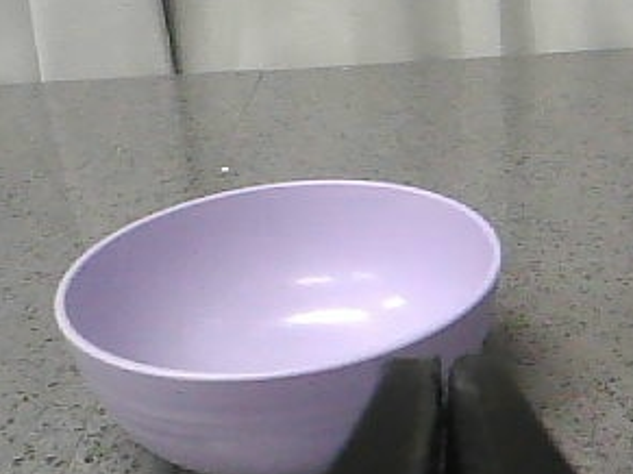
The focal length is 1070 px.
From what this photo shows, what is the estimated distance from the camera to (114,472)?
35.0 cm

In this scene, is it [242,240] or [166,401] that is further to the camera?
[242,240]

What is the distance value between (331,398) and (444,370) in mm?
32

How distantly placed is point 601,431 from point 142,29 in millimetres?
535

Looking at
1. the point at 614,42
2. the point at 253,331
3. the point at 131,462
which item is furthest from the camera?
the point at 614,42

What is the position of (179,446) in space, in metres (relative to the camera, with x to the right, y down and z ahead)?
(-0.036, 0.056, 0.304)

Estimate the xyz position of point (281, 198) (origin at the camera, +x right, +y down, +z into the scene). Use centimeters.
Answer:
(-1.2, -1.4, 39.3)

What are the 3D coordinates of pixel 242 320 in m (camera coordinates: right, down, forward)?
(-0.025, 0.029, 0.384)

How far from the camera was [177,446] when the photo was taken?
12.01 inches

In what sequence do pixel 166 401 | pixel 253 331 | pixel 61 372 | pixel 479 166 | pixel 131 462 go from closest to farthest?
1. pixel 166 401
2. pixel 131 462
3. pixel 253 331
4. pixel 61 372
5. pixel 479 166

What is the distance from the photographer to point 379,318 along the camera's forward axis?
378 millimetres

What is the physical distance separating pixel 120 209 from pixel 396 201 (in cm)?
21.6

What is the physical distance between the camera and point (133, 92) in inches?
29.97

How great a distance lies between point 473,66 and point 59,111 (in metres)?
0.278

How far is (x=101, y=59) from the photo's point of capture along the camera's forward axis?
0.796 m

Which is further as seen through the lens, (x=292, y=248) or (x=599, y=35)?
(x=599, y=35)

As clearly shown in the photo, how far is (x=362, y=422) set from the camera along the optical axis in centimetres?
10.2

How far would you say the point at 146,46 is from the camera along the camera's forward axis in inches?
31.04

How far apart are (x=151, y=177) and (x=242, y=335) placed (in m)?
0.232

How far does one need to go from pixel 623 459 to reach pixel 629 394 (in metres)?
0.035

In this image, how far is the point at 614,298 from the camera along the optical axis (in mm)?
414

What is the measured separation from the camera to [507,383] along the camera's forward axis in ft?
0.360

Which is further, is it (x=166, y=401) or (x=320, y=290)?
(x=320, y=290)
